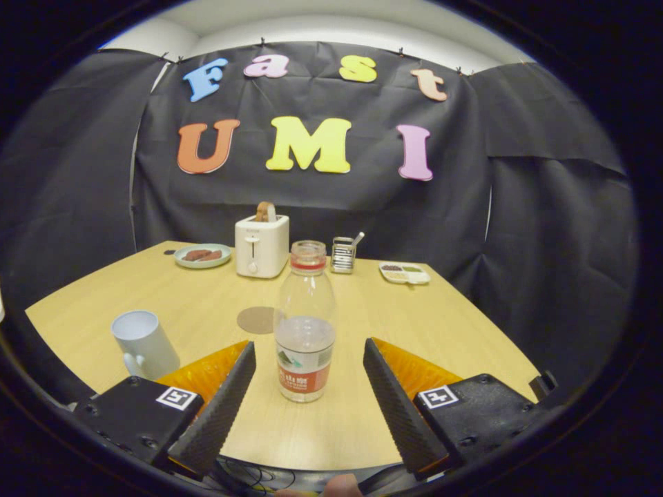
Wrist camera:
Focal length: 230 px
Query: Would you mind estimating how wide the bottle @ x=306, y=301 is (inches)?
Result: It's about 2.0 in across.
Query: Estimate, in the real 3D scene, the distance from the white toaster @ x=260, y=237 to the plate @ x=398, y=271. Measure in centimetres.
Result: Close to 44.8 cm.
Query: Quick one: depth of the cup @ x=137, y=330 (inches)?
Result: Roughly 9.1 in from the viewpoint.
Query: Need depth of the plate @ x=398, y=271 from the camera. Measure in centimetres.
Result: Close to 69.4 cm.
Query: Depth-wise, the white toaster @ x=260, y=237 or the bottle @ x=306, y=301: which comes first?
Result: The bottle is in front.
